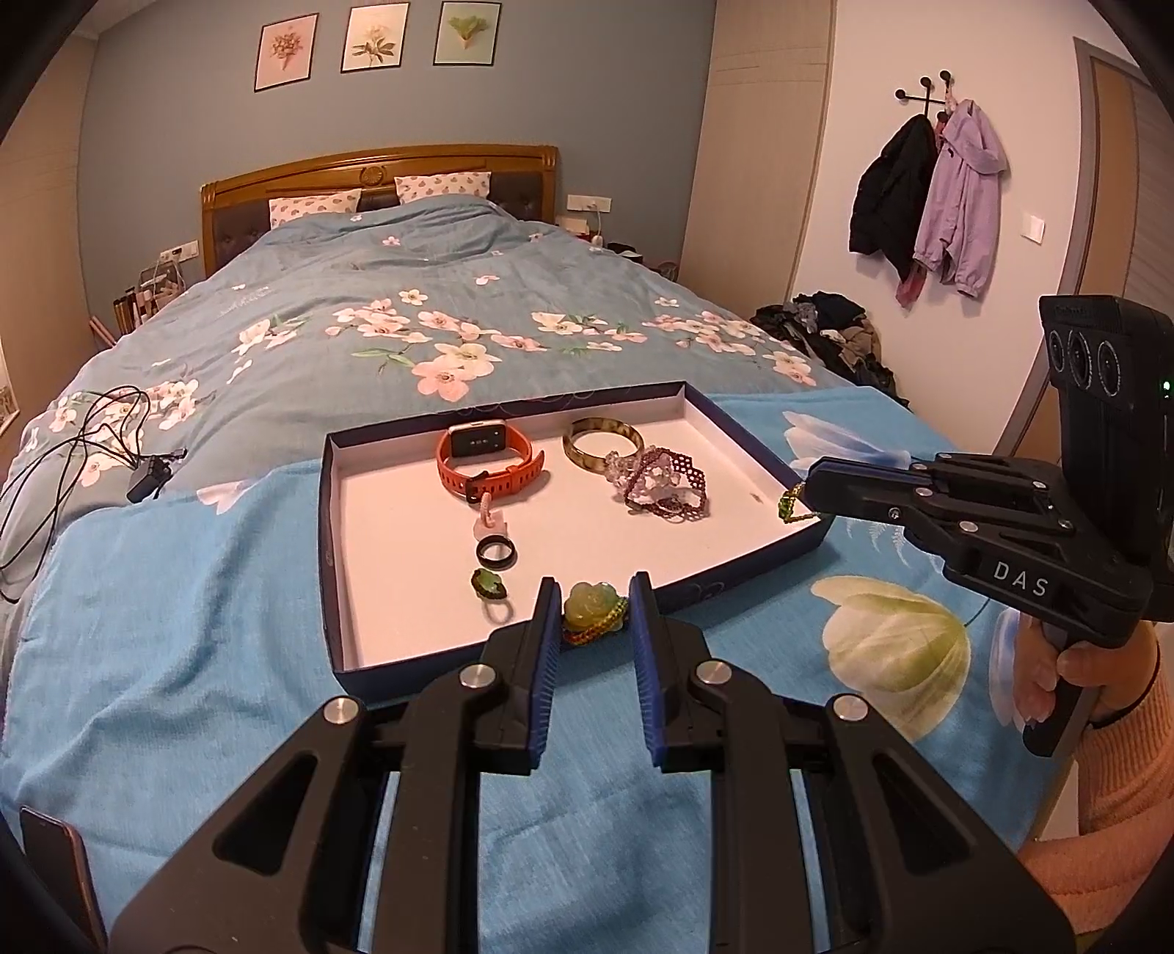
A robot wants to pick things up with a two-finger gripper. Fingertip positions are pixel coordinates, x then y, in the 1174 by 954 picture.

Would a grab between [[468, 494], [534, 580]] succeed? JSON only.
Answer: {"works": false, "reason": "blocked"}

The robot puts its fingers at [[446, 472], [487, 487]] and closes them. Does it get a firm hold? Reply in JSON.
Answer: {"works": false, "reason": "misses"}

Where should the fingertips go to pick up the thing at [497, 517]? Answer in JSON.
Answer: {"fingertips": [[453, 522], [518, 537]]}

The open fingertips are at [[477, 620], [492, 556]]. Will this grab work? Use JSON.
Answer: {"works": true}

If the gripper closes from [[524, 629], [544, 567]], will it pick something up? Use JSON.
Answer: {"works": false, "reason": "misses"}

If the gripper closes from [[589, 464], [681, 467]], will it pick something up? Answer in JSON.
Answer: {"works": false, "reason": "blocked"}

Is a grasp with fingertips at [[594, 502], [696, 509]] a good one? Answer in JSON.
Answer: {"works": false, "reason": "slips"}

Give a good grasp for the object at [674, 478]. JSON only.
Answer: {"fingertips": [[588, 470], [690, 492]]}

